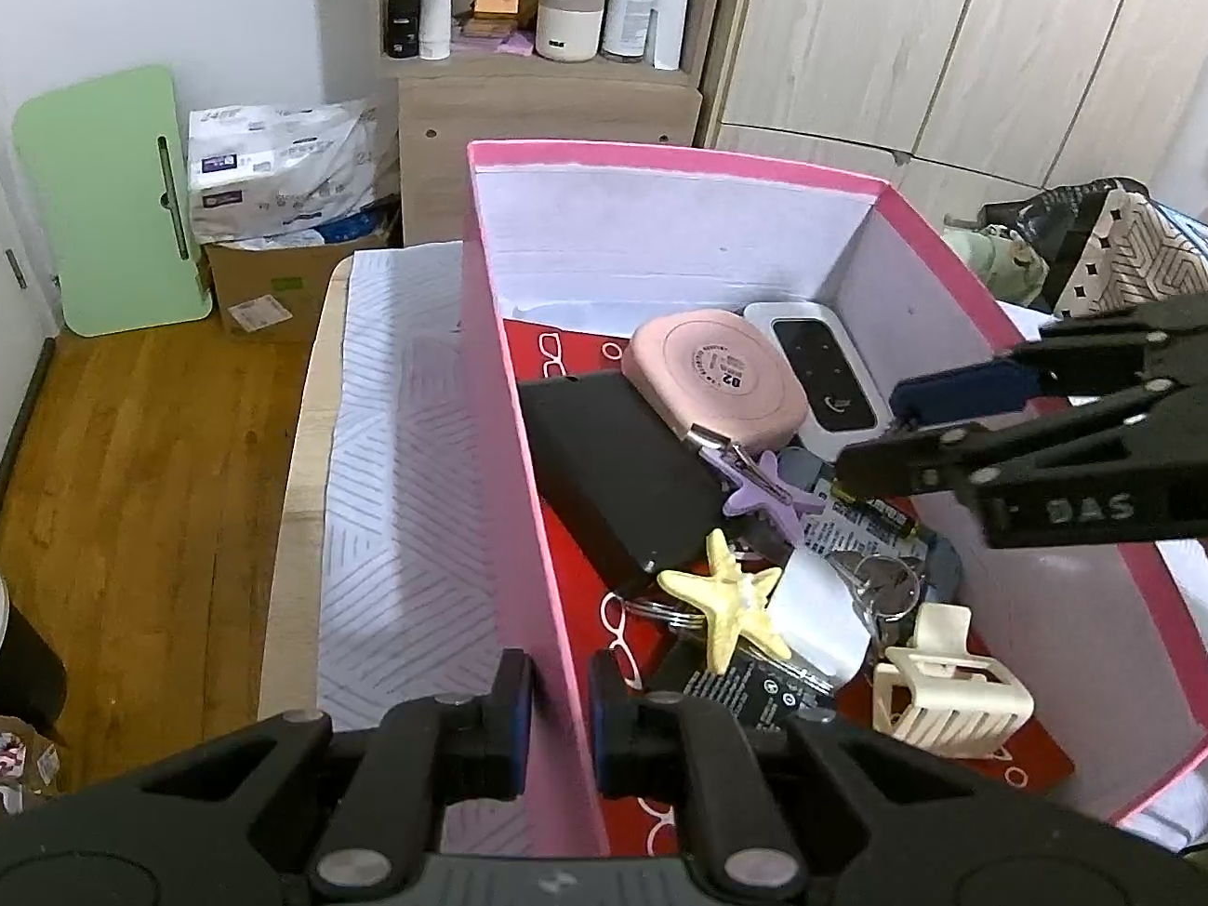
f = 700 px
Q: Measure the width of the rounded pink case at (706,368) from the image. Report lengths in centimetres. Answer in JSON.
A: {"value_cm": 7.7}
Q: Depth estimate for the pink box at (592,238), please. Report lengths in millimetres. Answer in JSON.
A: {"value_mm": 305}
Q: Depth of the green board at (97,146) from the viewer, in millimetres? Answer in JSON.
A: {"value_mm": 1039}
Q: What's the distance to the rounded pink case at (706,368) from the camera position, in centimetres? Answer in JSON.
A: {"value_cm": 28.6}
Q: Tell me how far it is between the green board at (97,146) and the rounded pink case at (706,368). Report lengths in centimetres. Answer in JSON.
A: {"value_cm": 139.3}
